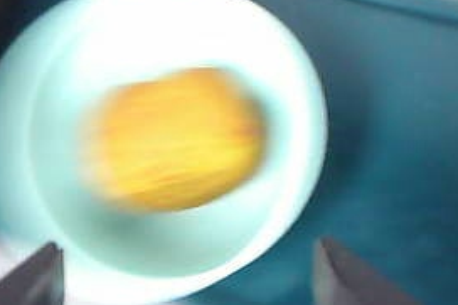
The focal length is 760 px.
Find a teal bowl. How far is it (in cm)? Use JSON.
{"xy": [128, 31], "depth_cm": 31.6}
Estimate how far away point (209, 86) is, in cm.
29.4
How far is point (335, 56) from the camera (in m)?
0.336
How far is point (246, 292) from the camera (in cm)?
31.2
